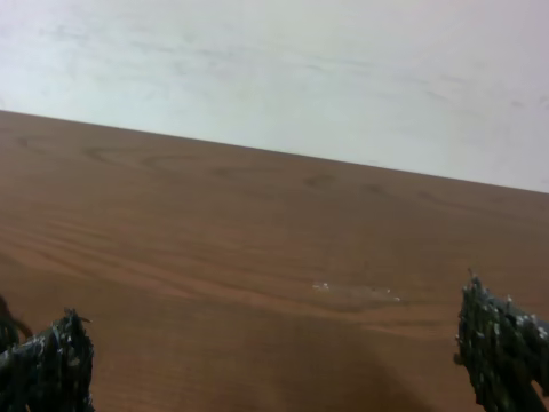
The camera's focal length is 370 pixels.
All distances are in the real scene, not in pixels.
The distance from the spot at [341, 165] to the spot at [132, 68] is 36.9 centimetres.
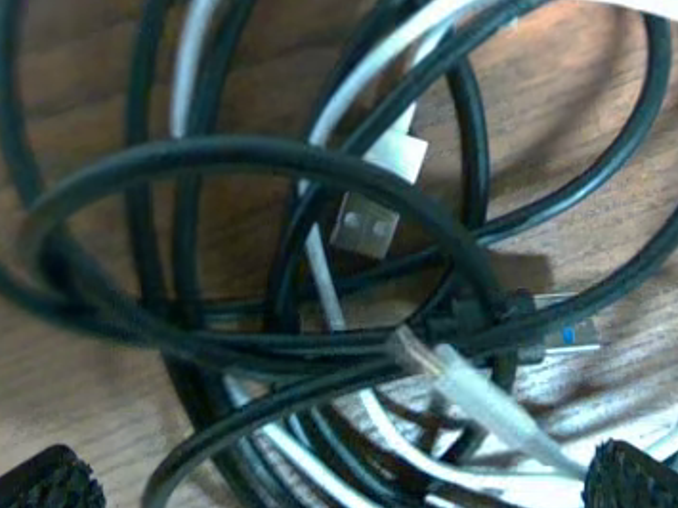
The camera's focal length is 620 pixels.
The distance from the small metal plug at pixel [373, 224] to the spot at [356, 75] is 3.1 centimetres.
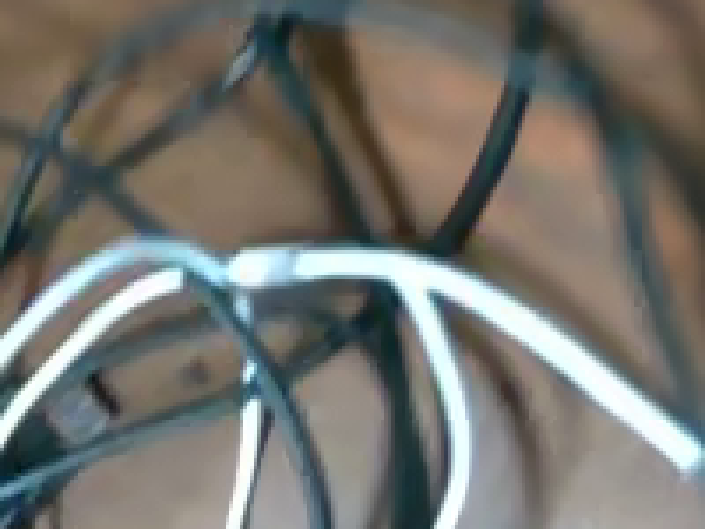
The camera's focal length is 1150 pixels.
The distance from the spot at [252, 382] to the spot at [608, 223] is 7.8 centimetres.
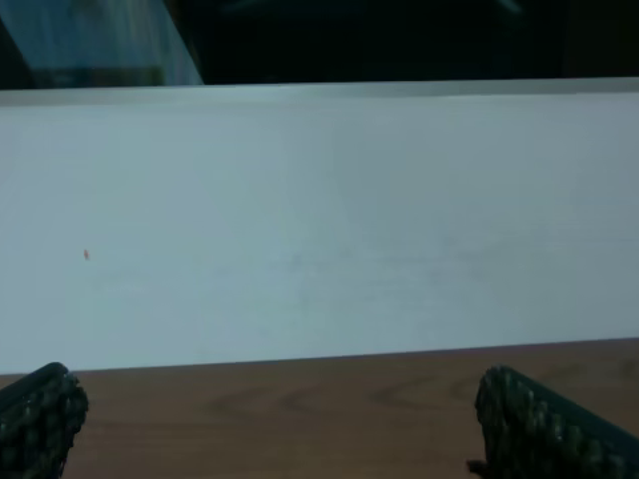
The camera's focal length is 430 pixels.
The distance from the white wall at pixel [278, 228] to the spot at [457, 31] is 37.3 centimetres.
